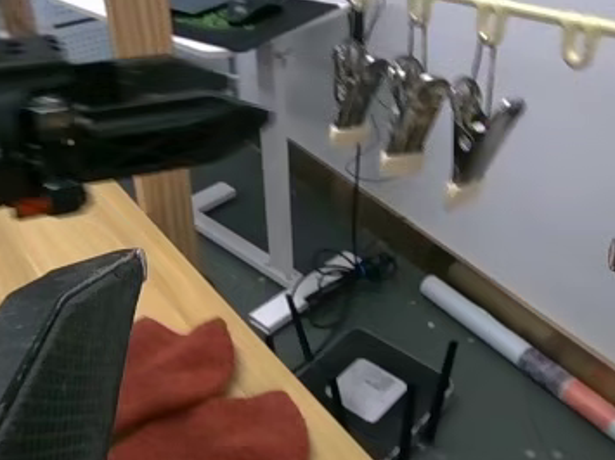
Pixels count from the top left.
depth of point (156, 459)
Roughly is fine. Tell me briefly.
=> Close to 38 cm.
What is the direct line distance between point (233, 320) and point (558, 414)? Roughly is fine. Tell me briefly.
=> About 91 cm.
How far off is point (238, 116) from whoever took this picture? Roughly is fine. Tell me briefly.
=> Estimated at 25 cm.
